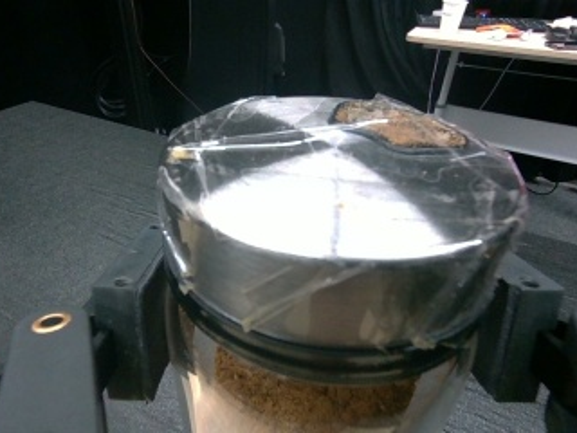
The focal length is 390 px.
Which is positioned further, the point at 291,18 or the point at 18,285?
the point at 291,18

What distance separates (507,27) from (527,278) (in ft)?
4.917

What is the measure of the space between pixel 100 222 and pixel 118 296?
0.161 meters

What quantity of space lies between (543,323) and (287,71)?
1752 millimetres

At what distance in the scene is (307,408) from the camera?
6.3 cm

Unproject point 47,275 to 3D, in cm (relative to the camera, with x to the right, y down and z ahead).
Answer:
(-11.0, 2.7, 17.4)

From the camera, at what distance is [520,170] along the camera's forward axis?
6.623ft

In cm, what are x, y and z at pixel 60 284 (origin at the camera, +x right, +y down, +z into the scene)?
(-10.2, 3.0, 17.0)

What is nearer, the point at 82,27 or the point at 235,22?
the point at 82,27

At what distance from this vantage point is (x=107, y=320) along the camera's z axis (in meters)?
0.067

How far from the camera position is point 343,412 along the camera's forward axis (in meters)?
0.063

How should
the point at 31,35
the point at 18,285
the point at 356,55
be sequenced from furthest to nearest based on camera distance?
the point at 356,55 > the point at 31,35 > the point at 18,285

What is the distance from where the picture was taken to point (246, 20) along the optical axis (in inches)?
57.09

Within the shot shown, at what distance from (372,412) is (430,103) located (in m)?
1.883

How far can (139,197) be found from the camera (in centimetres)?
23.1

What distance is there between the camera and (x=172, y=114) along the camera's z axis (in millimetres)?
1607

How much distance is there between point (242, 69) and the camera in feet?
5.085

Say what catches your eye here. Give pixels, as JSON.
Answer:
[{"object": "taped silver lid", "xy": [341, 206]}]
